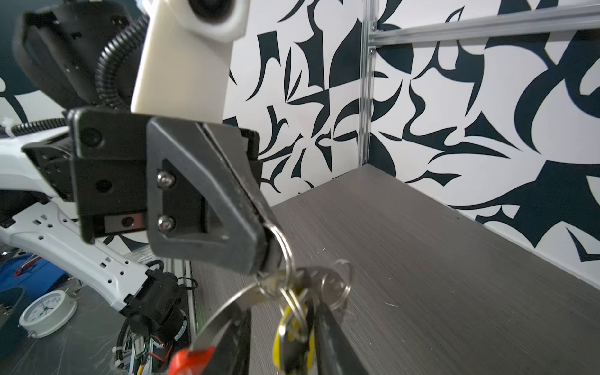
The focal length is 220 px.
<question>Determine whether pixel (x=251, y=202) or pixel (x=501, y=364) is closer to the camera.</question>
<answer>Pixel (x=251, y=202).</answer>
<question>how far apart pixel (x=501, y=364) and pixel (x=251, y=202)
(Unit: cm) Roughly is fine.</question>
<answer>~51 cm.</answer>
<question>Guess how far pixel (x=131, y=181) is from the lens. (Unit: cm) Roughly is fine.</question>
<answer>~10 cm.</answer>
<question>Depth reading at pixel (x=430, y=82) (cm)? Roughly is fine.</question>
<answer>~62 cm.</answer>
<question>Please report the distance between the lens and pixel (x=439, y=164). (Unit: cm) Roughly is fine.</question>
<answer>~67 cm.</answer>
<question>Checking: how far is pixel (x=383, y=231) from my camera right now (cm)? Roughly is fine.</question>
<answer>~60 cm.</answer>
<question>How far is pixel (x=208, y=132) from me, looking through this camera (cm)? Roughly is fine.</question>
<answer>~10 cm.</answer>
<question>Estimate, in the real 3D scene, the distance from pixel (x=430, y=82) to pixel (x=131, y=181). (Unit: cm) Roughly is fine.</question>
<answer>~72 cm.</answer>
